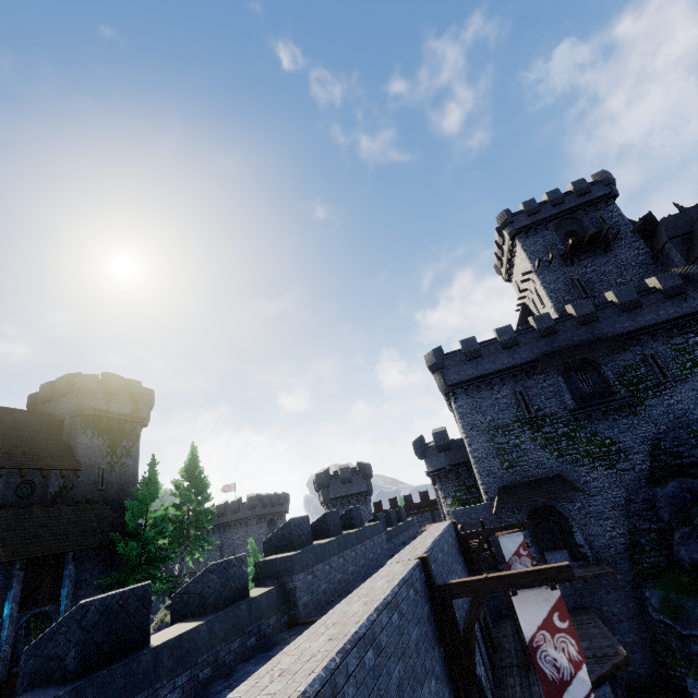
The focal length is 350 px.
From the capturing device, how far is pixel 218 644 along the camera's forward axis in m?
7.26

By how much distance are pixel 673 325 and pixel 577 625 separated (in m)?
21.5

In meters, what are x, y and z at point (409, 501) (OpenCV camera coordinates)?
(7.43, 18.66, 42.81)

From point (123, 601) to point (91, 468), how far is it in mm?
30304

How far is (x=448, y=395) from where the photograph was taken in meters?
30.2

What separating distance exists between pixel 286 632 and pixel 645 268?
40817 millimetres

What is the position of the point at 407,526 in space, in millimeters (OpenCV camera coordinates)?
(4156, 12624, 24859)

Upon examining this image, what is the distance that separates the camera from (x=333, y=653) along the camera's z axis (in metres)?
4.05

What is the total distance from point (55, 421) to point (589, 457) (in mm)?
43453

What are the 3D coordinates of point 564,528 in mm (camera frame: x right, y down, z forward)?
(15227, 12683, 24672)

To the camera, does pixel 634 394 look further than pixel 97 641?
Yes

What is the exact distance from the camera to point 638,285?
107 ft

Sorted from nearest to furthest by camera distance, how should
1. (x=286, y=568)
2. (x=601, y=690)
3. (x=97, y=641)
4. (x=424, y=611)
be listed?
1. (x=97, y=641)
2. (x=424, y=611)
3. (x=286, y=568)
4. (x=601, y=690)

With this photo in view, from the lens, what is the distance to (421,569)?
8.71m

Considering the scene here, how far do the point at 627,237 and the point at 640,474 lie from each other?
23.6 metres

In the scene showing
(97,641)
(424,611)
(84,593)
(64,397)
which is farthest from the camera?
(64,397)

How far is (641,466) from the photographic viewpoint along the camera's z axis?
2383cm

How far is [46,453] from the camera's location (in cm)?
2733

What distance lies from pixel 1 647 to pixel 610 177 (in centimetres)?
5984

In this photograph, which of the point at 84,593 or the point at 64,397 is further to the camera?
the point at 64,397

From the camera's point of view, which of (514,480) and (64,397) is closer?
(514,480)

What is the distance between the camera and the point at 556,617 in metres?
8.06

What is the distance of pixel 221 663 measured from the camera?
7.19 meters
